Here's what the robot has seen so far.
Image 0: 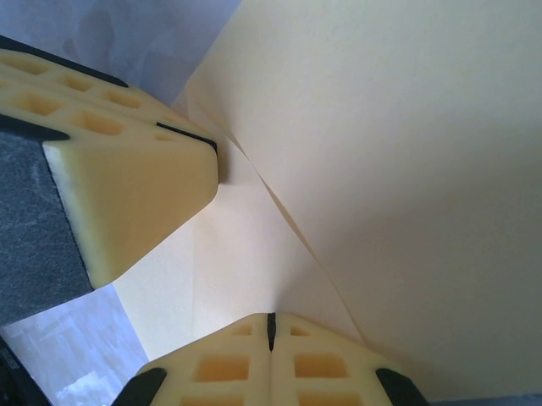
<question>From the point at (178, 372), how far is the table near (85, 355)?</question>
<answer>19.0cm</answer>
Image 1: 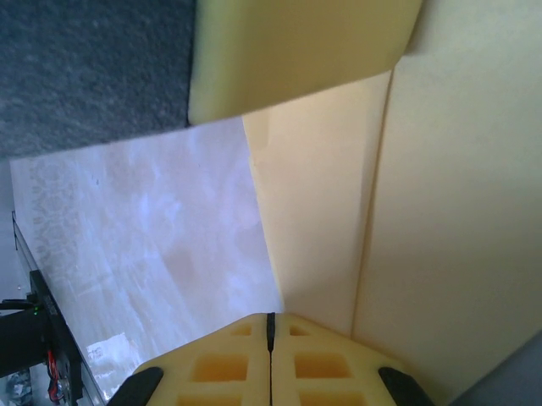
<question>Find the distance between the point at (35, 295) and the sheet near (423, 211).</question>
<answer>48.7cm</answer>
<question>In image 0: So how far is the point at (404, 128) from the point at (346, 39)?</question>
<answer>2.2cm</answer>
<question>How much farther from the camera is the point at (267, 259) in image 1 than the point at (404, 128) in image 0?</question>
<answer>3.5cm</answer>
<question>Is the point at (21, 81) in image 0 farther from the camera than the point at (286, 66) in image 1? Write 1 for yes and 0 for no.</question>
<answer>1</answer>
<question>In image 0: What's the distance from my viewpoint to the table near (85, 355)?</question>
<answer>21.0cm</answer>
